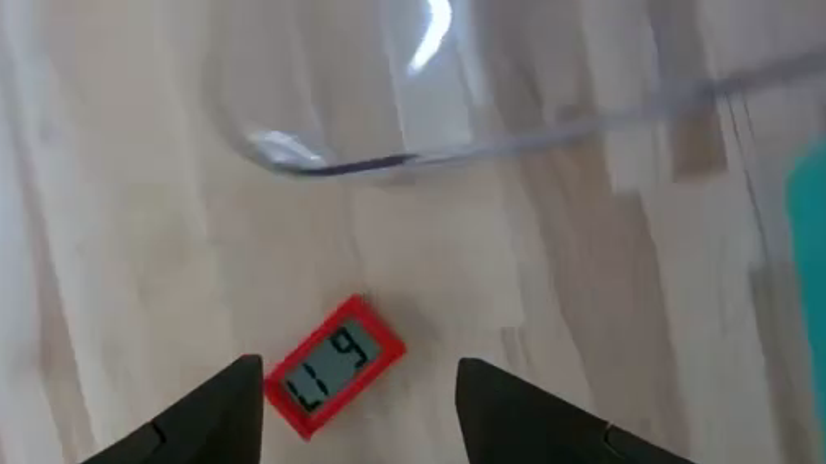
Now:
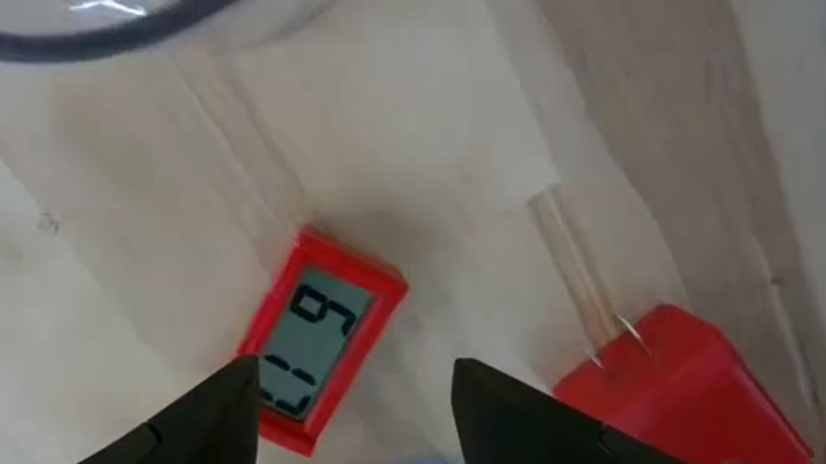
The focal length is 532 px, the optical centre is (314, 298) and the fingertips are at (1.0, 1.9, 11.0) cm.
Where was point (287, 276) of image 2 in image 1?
[334, 320]
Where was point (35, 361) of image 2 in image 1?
[164, 322]
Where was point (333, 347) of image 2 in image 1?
[347, 374]
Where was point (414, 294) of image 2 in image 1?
[409, 360]
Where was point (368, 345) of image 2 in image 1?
[369, 381]
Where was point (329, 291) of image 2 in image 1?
[357, 337]
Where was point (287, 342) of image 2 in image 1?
[319, 359]
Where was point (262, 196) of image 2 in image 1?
[337, 270]
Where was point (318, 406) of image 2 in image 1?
[323, 409]
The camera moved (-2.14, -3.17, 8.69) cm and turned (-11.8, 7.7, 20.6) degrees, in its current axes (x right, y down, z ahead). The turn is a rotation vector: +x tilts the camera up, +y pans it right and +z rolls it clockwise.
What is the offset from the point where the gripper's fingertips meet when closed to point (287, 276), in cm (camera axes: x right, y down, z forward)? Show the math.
In image 1: (334, 320)
Lens distortion: small
With the camera's turn undone = (334, 320) rotated by (11.8, -7.7, -20.6) degrees = (250, 216)
Parallax in y = 216 - 276 = -60 px
Pixels from centre = 216 - 298 = -82 px
Depth = (focal length × move down - pixels from centre × move ahead) / parallax = (532 × (-3.17) - (-82) × 8.69) / (-60) = (-1686.44 - (-712.58)) / (-60) = -973.86 / (-60) = 16.2 cm
Right of the camera = (x - centre x) × depth / focal length = (287 - 314) × 16.2 / 532 = -0.8 cm
Down from the camera = (y - centre y) × depth / focal length = (276 - 298) × 16.2 / 532 = -0.7 cm
From the fingertips = (right, down, depth) - fingertips = (-0.8, -0.7, 16.2) - (1.0, 1.9, 11.0) = (-1.8, -2.6, 5.2) cm
Between the fingers? no
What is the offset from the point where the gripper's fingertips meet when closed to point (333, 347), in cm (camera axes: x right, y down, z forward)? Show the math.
In image 1: (347, 374)
Lens distortion: small
With the camera's turn undone = (347, 374) rotated by (11.8, -7.7, -20.6) degrees = (282, 262)
Parallax in y = 262 - 347 = -85 px
Pixels from centre = 262 - 298 = -36 px
Depth = (focal length × move down - pixels from centre × move ahead) / parallax = (532 × (-3.17) - (-36) × 8.69) / (-85) = (-1686.44 - (-312.84)) / (-85) = -1373.6 / (-85) = 16.2 cm
Right of the camera = (x - centre x) × depth / focal length = (333 - 314) × 16.2 / 532 = 0.6 cm
Down from the camera = (y - centre y) × depth / focal length = (347 - 298) × 16.2 / 532 = 1.5 cm
From the fingertips = (right, down, depth) - fingertips = (0.6, 1.5, 16.2) - (1.0, 1.9, 11.0) = (-0.4, -0.4, 5.2) cm
Between the fingers? no
